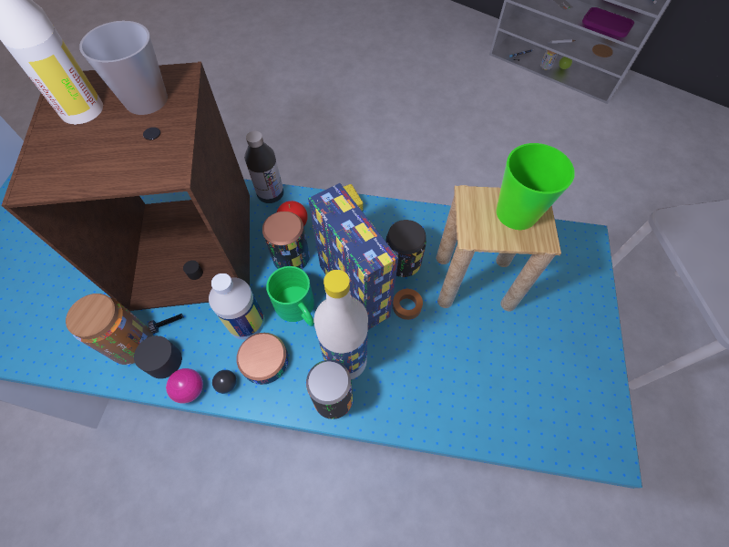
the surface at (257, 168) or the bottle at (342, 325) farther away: The surface at (257, 168).
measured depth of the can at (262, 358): 73.0 cm.
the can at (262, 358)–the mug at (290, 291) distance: 15.0 cm.
